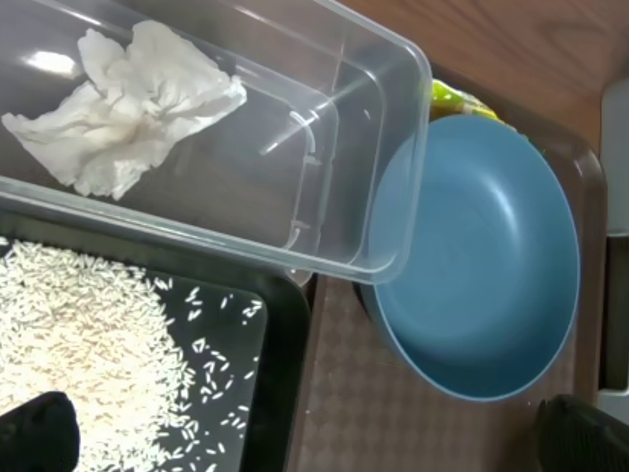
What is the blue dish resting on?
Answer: A brown textured tray
So how far away from us is the rice at column 31, row 354 in this picture in millimeters?
Answer: 253
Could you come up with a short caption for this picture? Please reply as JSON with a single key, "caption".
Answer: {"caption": "A clear container with a crumpled tissue, a blue bowl and a tray of scattered rice"}
how about the tissue at column 122, row 105, is it farther than 100 mm from the camera
(yes/no)
Answer: Yes
Which one is farther, camera-wise: the spot at column 494, row 49 or the spot at column 178, row 110?
Answer: spot at column 494, row 49
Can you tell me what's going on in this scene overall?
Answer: Seen from above, a clear plastic container holding a crumpled white tissue sits near a black tray covered with white rice grains. To the right, a blue bowl lies on a brown tray, with a bit of yellow-green packaging peeking out behind it. Dark gripper tips show at the lower corners of the view.
